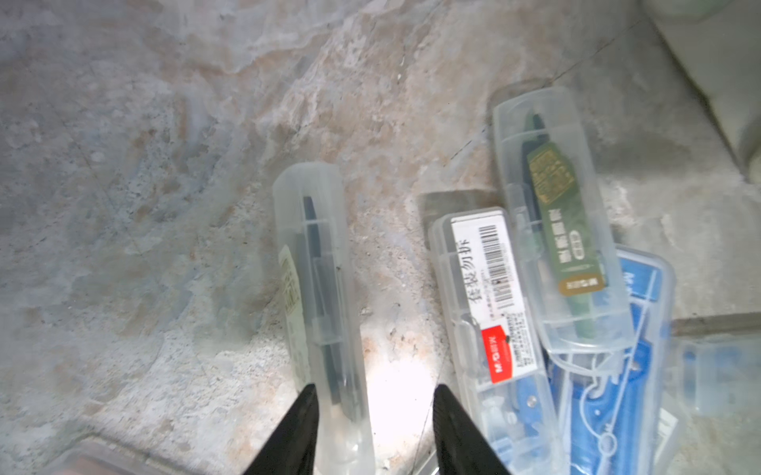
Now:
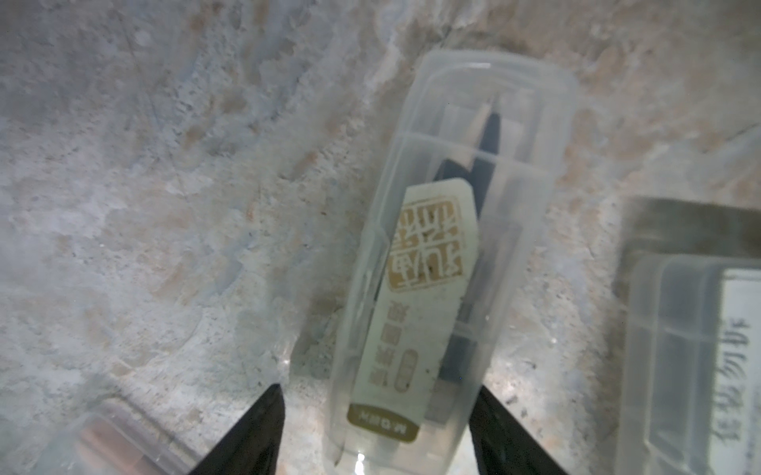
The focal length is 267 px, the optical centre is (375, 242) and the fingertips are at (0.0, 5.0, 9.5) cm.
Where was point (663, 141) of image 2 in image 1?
[423, 164]
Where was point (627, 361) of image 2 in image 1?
[441, 284]
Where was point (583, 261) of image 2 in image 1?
[406, 234]
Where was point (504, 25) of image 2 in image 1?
[329, 121]
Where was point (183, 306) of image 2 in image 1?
[147, 336]
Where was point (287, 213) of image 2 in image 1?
[219, 249]
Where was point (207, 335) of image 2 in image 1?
[170, 353]
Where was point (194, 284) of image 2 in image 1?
[154, 317]
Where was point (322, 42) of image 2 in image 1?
[226, 143]
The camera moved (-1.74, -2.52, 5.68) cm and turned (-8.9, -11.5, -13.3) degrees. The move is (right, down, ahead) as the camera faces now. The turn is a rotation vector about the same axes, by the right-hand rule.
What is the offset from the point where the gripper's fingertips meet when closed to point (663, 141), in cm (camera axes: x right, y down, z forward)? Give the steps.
In image 1: (423, 164)
Lens distortion: small
With the camera's turn undone = (423, 164) rotated by (8.9, 11.5, 13.3) degrees = (510, 131)
Shift in x = 510 - 663 = -153 px
Pixels from centre = 510 - 375 = 135 px
Depth = (focal length · move right - pixels from centre · move ahead) / shift = (267 · (-1.74) - 135 · 5.68) / (-153) = (-464.58 - 766.8) / (-153) = -1231.38 / (-153) = 8.0 cm
Right of the camera = (x - centre x) · depth / focal length = (663 - 375) · 8.0 / 267 = 8.6 cm
Down from the camera = (y - centre y) · depth / focal length = (141 - 242) · 8.0 / 267 = -3.0 cm
From the fingertips = (right, down, depth) - fingertips = (8.6, -3.0, 8.0) - (0.0, 5.0, 9.5) = (8.6, -8.0, -1.5) cm
Between the fingers? no
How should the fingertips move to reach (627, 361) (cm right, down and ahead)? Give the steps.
In image 1: (441, 284)
Lens distortion: small
With the camera's turn undone = (441, 284) rotated by (8.9, 11.5, 13.3) degrees = (492, 265)
Shift in x = 492 - 627 = -135 px
Pixels from centre = 492 - 375 = 117 px
Depth = (focal length · move right - pixels from centre · move ahead) / shift = (267 · (-1.74) - 117 · 5.68) / (-135) = (-464.58 - 664.56) / (-135) = -1129.14 / (-135) = 8.4 cm
Right of the camera ≈ 7.9 cm
Down from the camera ≈ 3.5 cm
From the fingertips = (right, down, depth) - fingertips = (7.9, 3.5, 8.4) - (0.0, 5.0, 9.5) = (7.9, -1.5, -1.1) cm
Between the fingers? no
